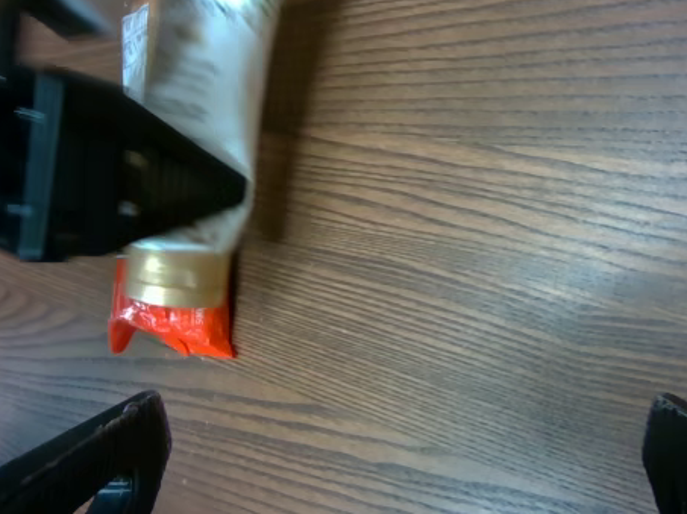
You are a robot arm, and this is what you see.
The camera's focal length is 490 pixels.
Is the packet at column 200, row 21 beyond where the jaws end up after a 11 inches advance along their pointing direction?
A. No B. Yes
A
Looking at the image, does the packet at column 200, row 21 sit to the right of the end effector?
A. No B. Yes
A
In the wrist-mounted camera's frame, is an up or a down shift needed to point at the packet at column 200, row 21?
A. up B. down
A
